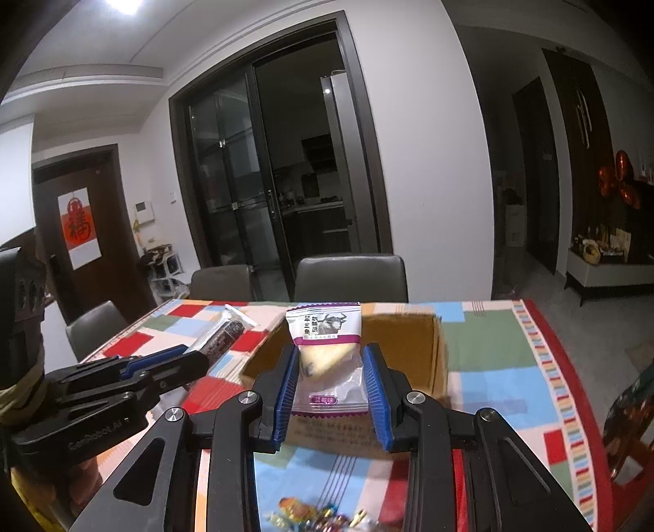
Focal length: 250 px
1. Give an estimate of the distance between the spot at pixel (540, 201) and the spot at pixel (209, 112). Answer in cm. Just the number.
346
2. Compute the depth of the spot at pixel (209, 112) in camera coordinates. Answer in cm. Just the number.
147
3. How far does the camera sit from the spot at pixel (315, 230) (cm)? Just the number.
363
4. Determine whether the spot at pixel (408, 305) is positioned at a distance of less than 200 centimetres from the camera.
Yes
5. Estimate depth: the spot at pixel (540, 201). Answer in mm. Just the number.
2073
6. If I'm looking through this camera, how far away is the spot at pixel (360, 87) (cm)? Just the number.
106
